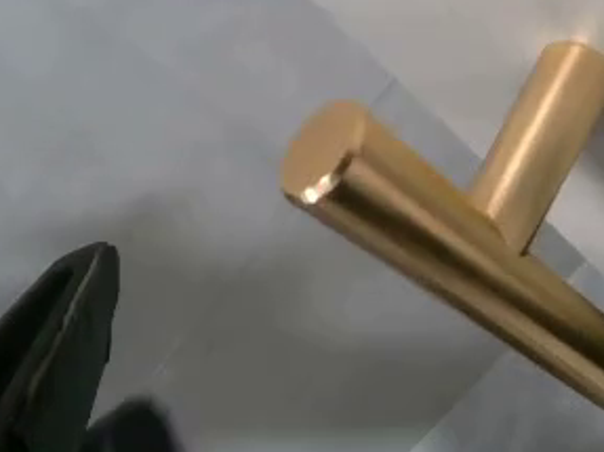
From the viewpoint of this photo, the point at 295,270 is 707 mm away.
The direct distance between the point at 184,156 and the point at 78,198 works out to 96 mm.
By my estimate, the point at 184,156 is 607 mm from the camera.
The vector from the point at 3,146 to the point at 215,7 has a length of 201 mm.
The camera sees the point at 3,146 at a depth of 563 mm.
Comparing how far the point at 215,7 and the point at 190,354 are from the camera, the nearer is the point at 215,7.
The real-world distance between the point at 295,270 and the point at 209,26 is approximately 260 mm.
